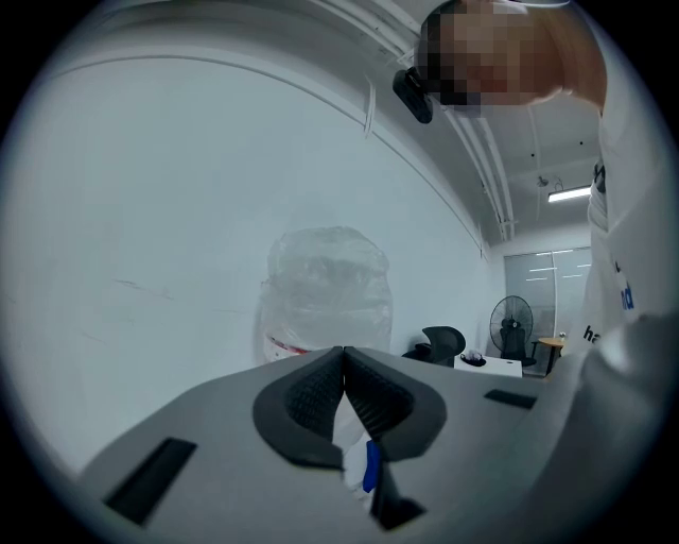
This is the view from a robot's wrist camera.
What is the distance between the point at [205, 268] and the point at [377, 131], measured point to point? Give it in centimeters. I'd say 101.3 centimetres.
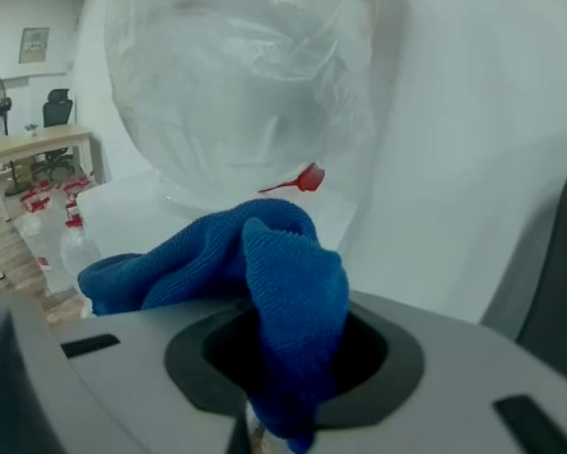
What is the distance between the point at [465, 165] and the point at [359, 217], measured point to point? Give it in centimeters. I'd say 16.8 centimetres.
